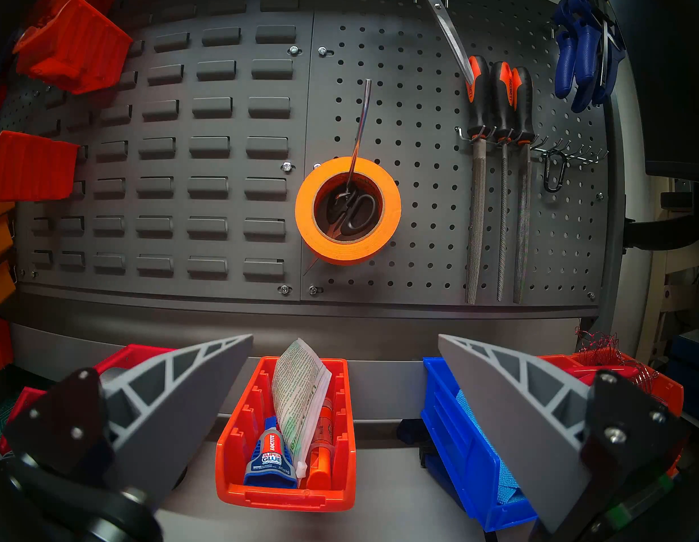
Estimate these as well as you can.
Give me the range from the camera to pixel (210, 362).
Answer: Roughly 7.8 centimeters.
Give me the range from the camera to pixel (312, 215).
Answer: Roughly 28.5 centimeters.
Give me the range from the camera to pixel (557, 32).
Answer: Roughly 31.7 centimeters.
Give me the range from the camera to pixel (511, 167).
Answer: Roughly 34.0 centimeters.
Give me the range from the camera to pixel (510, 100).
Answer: Roughly 31.2 centimeters.
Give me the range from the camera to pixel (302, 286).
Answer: Roughly 34.9 centimeters.
